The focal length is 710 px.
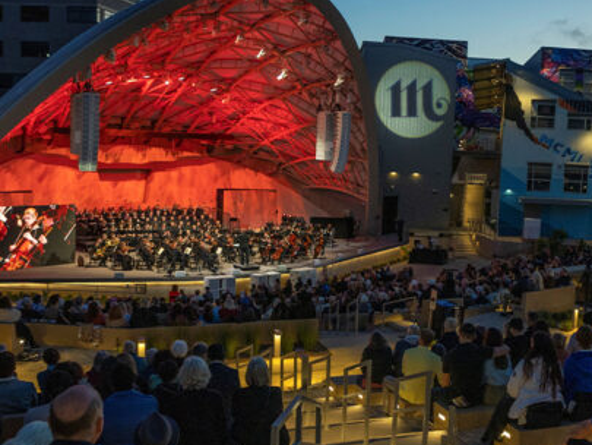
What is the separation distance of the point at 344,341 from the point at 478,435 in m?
7.87

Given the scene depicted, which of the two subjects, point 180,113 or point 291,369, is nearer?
point 291,369

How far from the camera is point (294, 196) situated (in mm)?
41170

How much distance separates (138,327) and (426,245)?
22.9m

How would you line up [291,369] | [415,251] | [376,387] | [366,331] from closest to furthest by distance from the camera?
[376,387] < [291,369] < [366,331] < [415,251]

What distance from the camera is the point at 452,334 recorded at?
8.61 meters

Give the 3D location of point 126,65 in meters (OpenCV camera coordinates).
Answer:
(-6.28, -5.91, 28.01)

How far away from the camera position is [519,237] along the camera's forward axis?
116ft

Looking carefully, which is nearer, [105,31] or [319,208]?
[105,31]

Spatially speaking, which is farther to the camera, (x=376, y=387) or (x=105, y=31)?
(x=105, y=31)

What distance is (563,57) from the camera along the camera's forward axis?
46.3m

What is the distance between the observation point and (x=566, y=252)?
2718cm

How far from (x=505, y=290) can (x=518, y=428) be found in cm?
1085

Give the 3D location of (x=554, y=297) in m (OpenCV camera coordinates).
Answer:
(5.87, 1.72, 15.63)

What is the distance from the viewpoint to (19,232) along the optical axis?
25.4 meters

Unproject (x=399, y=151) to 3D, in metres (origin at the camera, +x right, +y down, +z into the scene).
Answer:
(5.88, -4.02, 40.06)

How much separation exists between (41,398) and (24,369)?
6020mm

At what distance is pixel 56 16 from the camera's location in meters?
48.0

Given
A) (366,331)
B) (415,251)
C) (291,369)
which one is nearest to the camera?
(291,369)

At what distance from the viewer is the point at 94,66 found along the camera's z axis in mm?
27032

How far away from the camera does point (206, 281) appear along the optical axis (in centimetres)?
2133

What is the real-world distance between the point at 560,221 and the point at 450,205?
10.1 m

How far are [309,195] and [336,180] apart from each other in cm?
234
